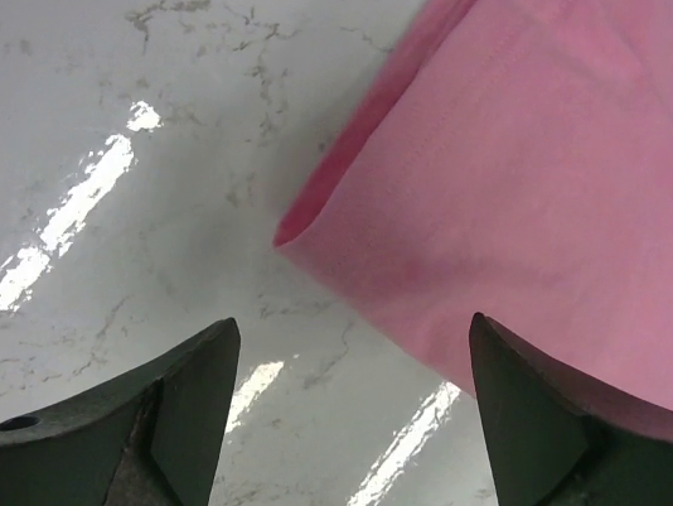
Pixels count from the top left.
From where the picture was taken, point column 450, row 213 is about 0.178 meters away.
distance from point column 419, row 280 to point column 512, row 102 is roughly 0.072 meters
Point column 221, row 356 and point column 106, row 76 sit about 0.085 meters from each other.
